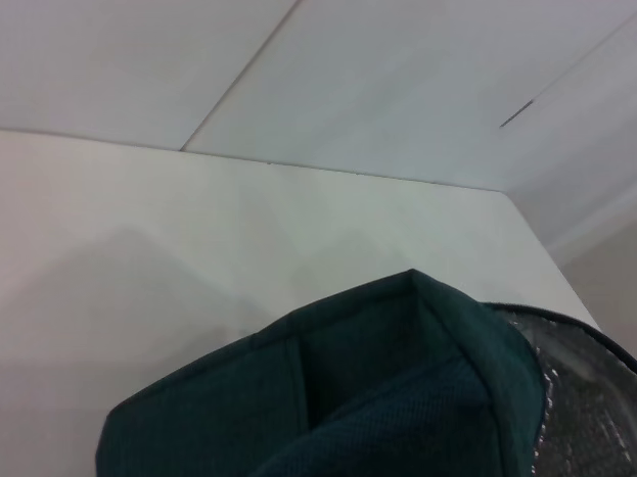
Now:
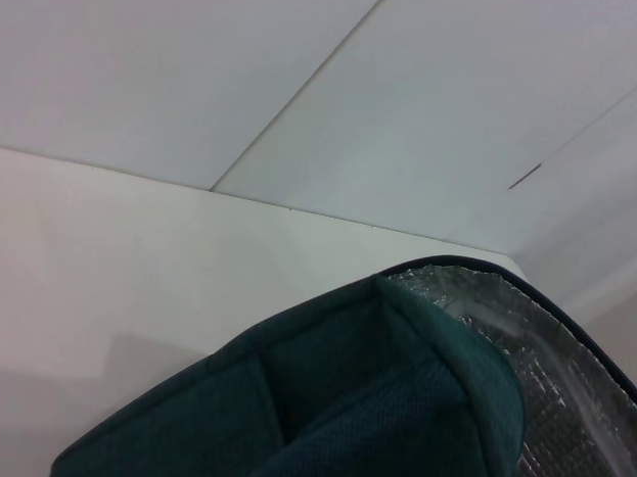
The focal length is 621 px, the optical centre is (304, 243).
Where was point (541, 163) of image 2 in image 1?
[533, 100]
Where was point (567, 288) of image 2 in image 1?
[567, 219]
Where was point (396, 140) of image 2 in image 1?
[375, 87]
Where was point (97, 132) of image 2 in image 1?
[52, 99]
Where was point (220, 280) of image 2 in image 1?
[193, 246]
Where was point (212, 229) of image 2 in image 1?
[184, 192]
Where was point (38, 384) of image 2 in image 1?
[0, 372]
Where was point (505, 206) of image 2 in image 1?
[497, 145]
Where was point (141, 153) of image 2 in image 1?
[102, 118]
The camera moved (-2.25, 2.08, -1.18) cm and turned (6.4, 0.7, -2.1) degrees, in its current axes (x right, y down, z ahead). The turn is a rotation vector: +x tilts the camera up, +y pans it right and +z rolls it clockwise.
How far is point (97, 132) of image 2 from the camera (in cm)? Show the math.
Match in image 1: (52, 99)
Lens distortion: small
Corrected for the turn = (52, 99) rotated by (-6.4, -0.7, 2.1) degrees = (52, 161)
Parallax in x = 52 - 97 = -45 px
Pixels from centre = 52 - 304 = -252 px
Depth = (focal length × move right - pixels from centre × move ahead) / parallax = (621 × (-2.25) - (-252) × (-1.18)) / (-45) = (-1397.25 - 297.36) / (-45) = -1694.61 / (-45) = 37.7 cm
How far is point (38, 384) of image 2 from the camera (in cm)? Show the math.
Match in image 1: (0, 372)
Lens distortion: small
Corrected for the turn = (0, 372) rotated by (-6.4, -0.7, 2.1) degrees = (-25, 435)
Parallax in x = -25 - 38 = -63 px
Pixels from centre = -25 - 304 = -329 px
Depth = (focal length × move right - pixels from centre × move ahead) / parallax = (621 × (-2.25) - (-329) × (-1.18)) / (-63) = (-1397.25 - 388.22) / (-63) = -1785.47 / (-63) = 28.3 cm
